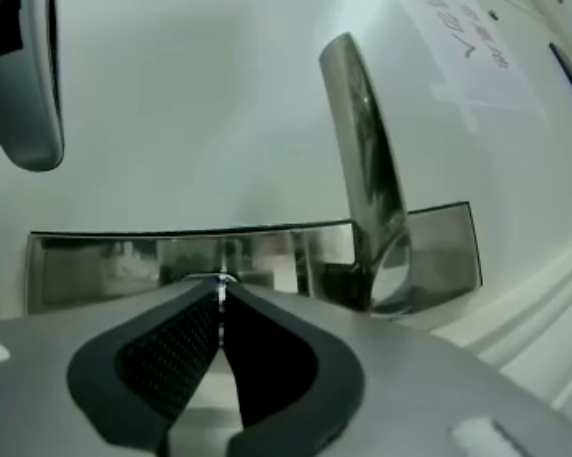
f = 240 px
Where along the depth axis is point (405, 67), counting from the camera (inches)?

7.9 in

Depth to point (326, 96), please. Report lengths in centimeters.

17.8 cm

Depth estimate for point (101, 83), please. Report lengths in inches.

5.4 in

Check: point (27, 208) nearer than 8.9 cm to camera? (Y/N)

N

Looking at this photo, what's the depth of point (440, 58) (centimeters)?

21.7 cm

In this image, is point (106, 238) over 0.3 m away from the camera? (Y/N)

N

